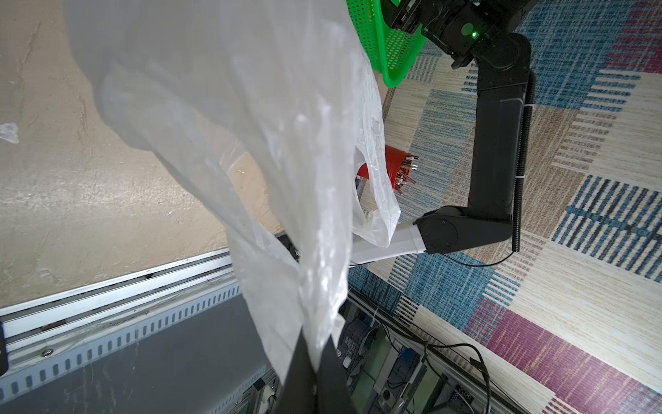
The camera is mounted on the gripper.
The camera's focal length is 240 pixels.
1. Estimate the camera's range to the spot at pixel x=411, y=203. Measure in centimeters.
It's 80.5 cm away.
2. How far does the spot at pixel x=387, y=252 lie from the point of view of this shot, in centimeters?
Depth: 46.0 cm.
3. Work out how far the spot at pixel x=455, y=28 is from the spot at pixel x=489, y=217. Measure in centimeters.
That's roughly 27.9 cm.
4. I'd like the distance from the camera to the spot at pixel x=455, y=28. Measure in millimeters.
Close to 367 mm.
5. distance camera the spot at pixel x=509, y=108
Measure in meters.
0.353 m or so.
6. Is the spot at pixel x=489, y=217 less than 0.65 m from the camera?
yes
